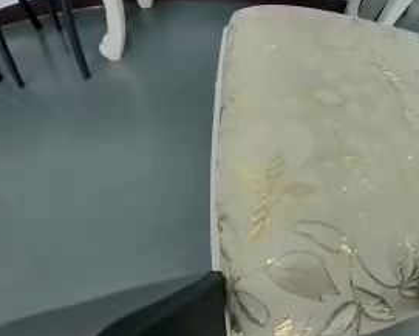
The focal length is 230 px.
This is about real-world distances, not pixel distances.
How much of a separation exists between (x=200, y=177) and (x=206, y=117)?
0.596ft

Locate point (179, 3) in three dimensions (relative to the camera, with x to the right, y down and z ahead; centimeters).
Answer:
(-19.0, -72.5, 100.6)

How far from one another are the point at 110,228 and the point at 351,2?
122.3 centimetres

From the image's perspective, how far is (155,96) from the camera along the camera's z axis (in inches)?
28.30

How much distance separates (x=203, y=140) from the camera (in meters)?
0.625

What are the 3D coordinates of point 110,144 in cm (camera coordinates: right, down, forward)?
(-25.8, -5.7, 65.2)

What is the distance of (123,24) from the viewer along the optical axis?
735 mm

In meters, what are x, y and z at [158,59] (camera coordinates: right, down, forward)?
(-0.189, -0.355, 0.806)

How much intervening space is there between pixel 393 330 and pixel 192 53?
991 mm

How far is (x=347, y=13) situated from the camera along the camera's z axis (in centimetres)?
85.1

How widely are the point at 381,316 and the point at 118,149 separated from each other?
65.5cm

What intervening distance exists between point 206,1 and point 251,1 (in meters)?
0.206

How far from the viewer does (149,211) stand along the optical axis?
0.550m

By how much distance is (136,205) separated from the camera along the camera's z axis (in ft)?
1.842

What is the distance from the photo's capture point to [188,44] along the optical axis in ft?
2.756

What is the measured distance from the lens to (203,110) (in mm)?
674

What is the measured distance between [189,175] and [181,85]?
0.305 m

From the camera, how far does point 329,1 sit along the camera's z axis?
2.858 feet
